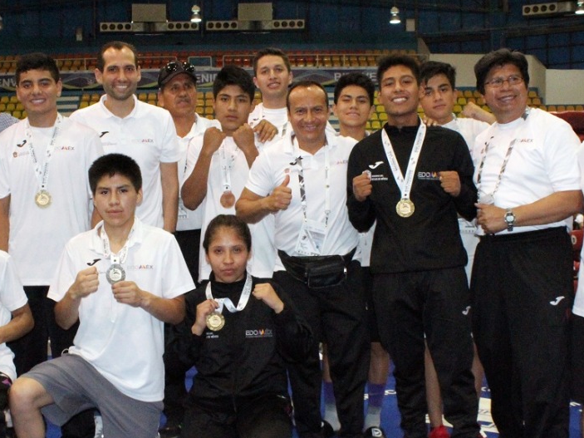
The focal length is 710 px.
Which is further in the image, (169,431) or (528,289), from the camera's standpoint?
(169,431)

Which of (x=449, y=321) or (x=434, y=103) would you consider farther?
(x=434, y=103)

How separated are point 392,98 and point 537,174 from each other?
2.65 feet

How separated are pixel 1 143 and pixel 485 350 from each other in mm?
2842

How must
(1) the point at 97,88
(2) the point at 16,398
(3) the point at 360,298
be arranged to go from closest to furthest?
1. (2) the point at 16,398
2. (3) the point at 360,298
3. (1) the point at 97,88

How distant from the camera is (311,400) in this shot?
3.91 meters

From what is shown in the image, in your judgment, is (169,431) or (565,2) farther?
(565,2)

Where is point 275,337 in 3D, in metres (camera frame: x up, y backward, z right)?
(-0.63, -3.76, -0.09)

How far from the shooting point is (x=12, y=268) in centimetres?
345

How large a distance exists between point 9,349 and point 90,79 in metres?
20.1

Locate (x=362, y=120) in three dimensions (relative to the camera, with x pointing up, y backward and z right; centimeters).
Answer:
(57, -425, 41)

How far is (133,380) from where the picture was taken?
3.52m

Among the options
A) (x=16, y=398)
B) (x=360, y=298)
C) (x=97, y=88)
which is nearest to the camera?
(x=16, y=398)

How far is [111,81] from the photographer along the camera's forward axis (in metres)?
4.08

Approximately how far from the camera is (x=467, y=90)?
2441 cm

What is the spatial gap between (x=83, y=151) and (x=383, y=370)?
7.23 feet

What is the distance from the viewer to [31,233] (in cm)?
380

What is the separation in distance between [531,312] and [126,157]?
213cm

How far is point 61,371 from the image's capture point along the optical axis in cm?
343

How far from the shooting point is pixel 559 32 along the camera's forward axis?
2543 cm

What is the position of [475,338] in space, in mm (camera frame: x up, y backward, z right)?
(-621, -3758, 942)

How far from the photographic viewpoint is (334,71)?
22764 millimetres

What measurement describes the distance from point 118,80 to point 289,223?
1.29 m
